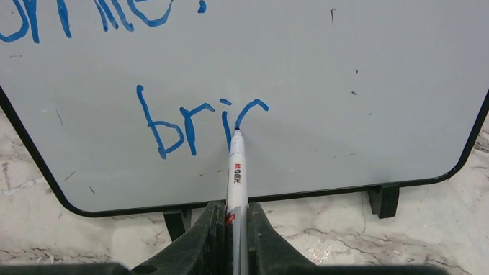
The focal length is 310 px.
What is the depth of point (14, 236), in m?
0.253
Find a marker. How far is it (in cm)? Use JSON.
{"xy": [235, 246], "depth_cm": 9.2}
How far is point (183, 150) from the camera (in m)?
0.206
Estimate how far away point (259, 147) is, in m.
0.207
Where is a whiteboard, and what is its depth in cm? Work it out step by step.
Position in the image: (353, 74)
Edge pixels: (1, 105), (486, 105)
Size in the image = 486 − 1 = 485 px
Real size ≈ 29.2 cm
Distance = focal length × real size ÷ size in the image = 310 × 29.2 ÷ 485 = 18.7 cm
